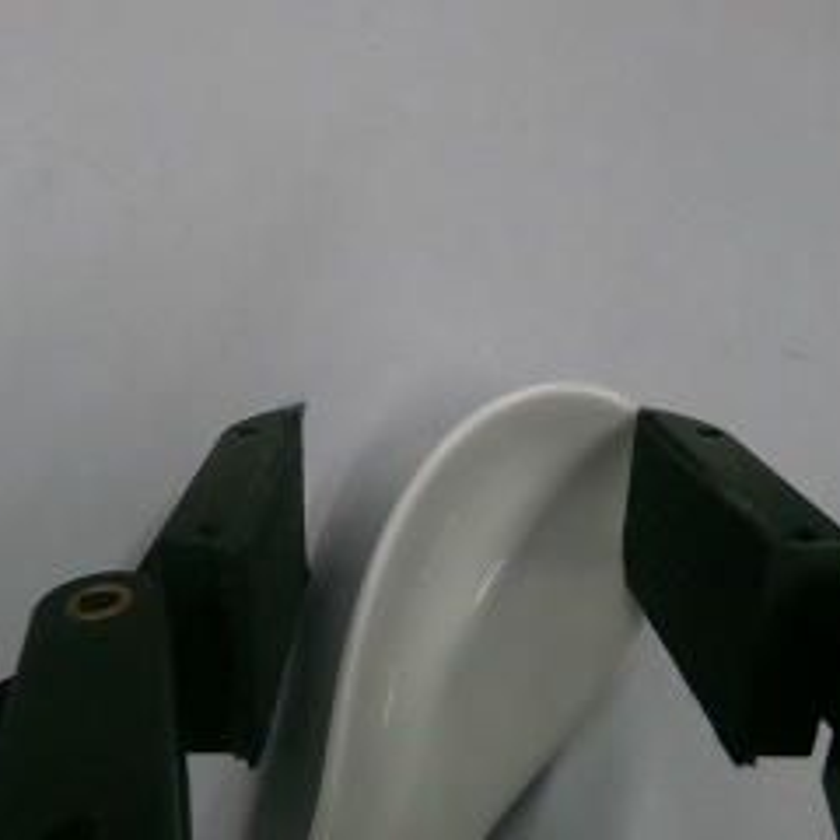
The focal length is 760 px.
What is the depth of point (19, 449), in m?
0.11
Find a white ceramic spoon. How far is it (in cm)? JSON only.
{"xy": [498, 621], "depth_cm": 9.0}
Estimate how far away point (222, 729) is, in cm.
7.3
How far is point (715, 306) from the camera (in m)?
0.14
